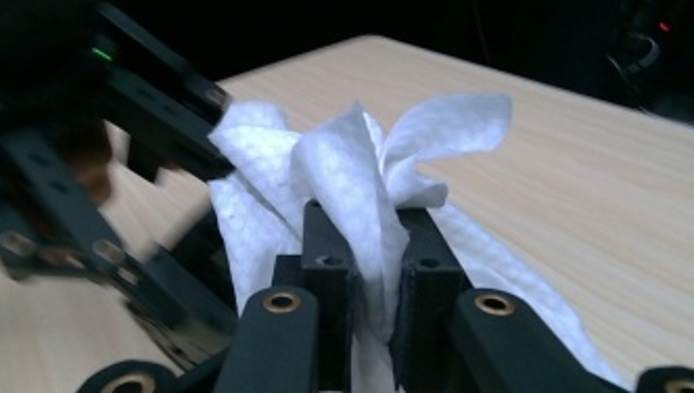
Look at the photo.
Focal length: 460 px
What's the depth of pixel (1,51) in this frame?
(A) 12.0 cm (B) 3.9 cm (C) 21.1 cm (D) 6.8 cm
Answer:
(A) 12.0 cm
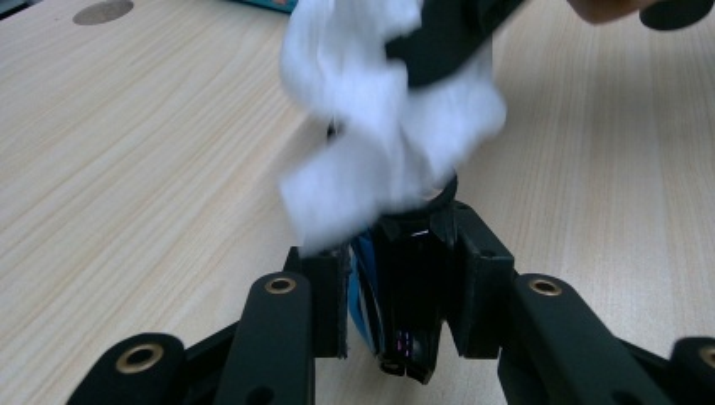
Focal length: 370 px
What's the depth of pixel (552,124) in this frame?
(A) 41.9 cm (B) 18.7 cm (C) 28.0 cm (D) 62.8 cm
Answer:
(B) 18.7 cm
